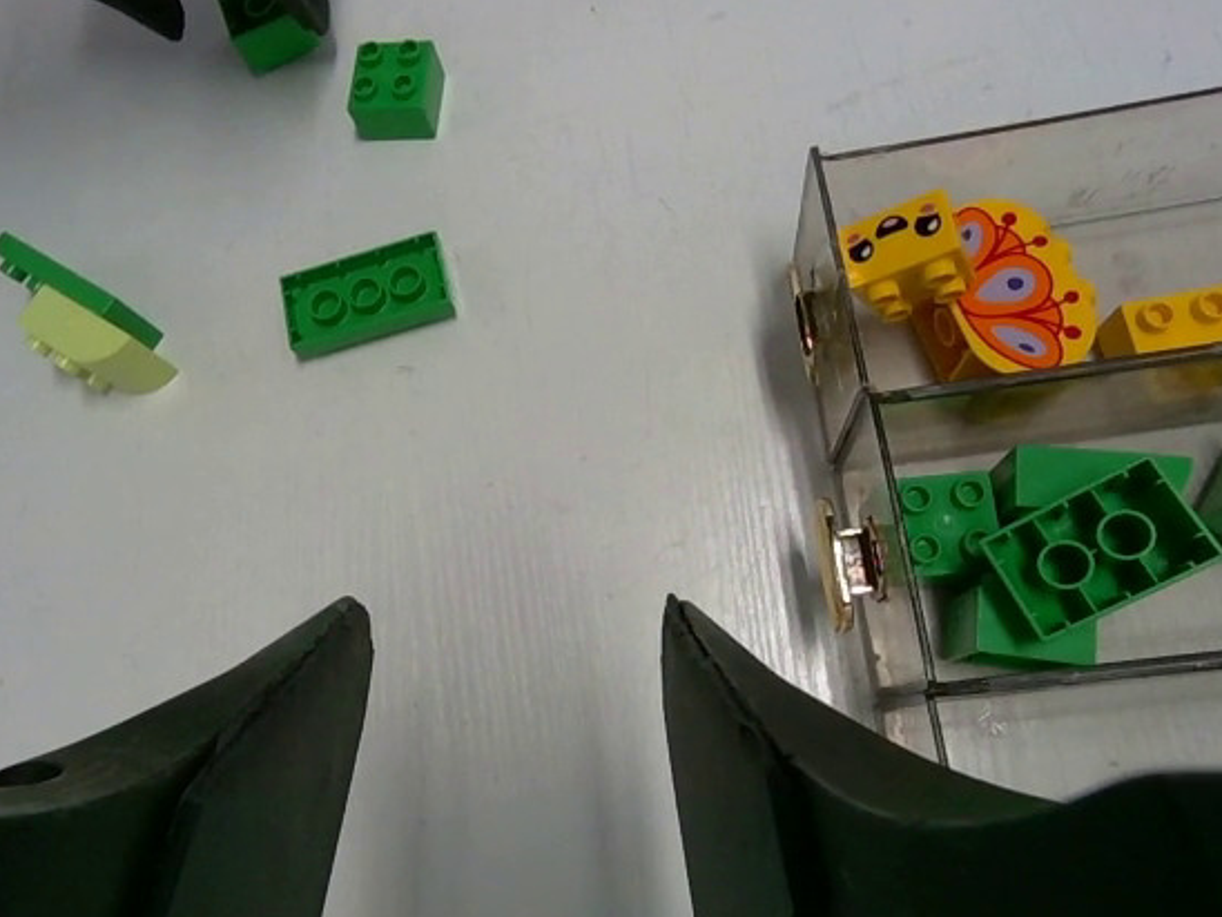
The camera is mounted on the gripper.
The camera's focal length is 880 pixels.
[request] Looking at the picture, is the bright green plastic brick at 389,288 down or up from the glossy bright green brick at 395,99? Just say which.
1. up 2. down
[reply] 2
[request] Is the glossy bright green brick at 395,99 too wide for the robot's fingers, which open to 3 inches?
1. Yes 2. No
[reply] 2
